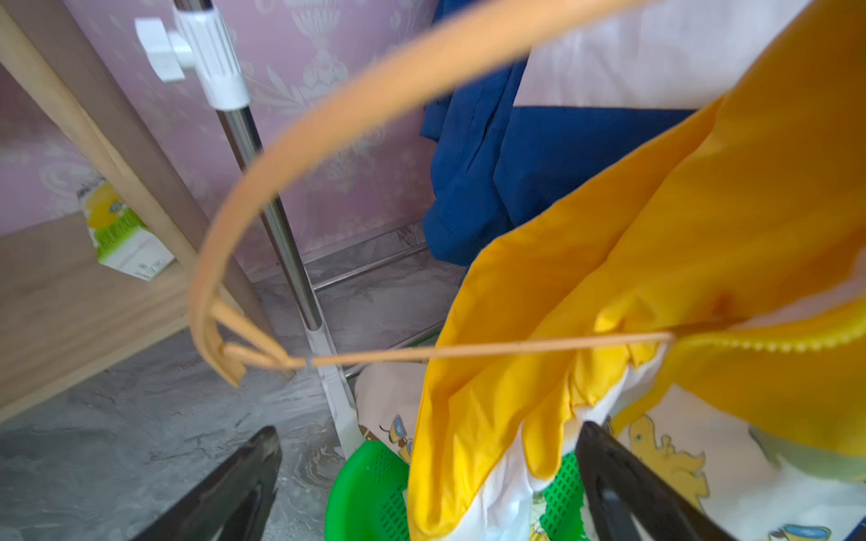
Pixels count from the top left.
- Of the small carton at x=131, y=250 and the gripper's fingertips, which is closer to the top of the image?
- the small carton at x=131, y=250
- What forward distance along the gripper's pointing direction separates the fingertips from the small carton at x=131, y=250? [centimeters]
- 18 centimeters
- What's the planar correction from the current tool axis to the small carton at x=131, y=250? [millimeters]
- left by 264 millimeters, then down by 22 millimeters
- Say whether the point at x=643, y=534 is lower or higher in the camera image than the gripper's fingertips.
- lower
